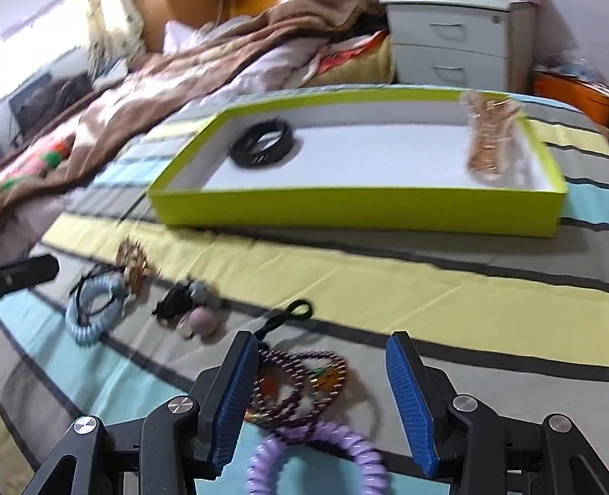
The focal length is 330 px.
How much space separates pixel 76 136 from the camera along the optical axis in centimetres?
80.1

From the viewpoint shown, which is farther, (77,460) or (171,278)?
(171,278)

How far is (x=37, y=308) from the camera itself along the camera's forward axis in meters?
0.222

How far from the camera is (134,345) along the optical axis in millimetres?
172

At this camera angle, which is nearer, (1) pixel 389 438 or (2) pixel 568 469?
(2) pixel 568 469

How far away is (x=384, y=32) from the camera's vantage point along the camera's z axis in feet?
3.074

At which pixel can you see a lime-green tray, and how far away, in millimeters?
(355,212), 186 millimeters

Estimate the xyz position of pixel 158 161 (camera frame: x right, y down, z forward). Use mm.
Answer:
(-169, -99, 351)

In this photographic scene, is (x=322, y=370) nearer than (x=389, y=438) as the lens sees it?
No

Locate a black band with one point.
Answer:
[263,143]

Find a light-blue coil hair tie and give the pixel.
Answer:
(91, 311)

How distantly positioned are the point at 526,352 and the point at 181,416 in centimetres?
13.7

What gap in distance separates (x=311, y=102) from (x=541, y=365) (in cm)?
28.1

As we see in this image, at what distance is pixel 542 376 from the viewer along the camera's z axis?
0.108 m

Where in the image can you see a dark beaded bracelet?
(301, 381)

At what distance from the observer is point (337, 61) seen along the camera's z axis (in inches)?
34.90

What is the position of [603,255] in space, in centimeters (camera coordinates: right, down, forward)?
(17.4, 0.3, 13.6)

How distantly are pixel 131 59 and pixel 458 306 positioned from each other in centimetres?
275.7

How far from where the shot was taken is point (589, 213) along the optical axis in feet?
0.525

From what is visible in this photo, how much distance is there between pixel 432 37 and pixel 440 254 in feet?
3.049

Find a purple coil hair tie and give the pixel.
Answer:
(316, 480)

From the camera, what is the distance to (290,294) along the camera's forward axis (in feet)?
0.573
